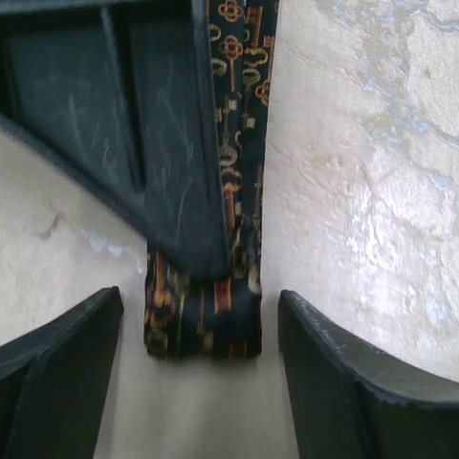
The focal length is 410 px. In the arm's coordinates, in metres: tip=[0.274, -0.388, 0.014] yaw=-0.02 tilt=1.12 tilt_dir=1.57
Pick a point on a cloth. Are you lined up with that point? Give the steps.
Cloth: at (203, 311)
Where the gripper would land if lowered vertically: (198, 299)
Error right in the image ≈ 0.003 m
Error up in the image ≈ -0.006 m
Image right, in the arm's axes = (cos(yaw), sin(yaw)) = (cos(-0.02), sin(-0.02)) = (1.000, -0.020)
Image up, in the arm's axes = (-sin(yaw), cos(yaw)) = (0.020, 1.000)
Move = error right * image right + error up * image up = 0.003 * (1.000, -0.020) + (-0.006) * (0.020, 1.000) = (0.003, -0.006) m
Goal = tip + move = (0.274, -0.388) + (0.003, -0.006) = (0.277, -0.394) m
Length of the move = sqrt(0.003^2 + (-0.006)^2) = 0.007 m
Lined up (within 0.02 m)? 0.007 < 0.02, so yes
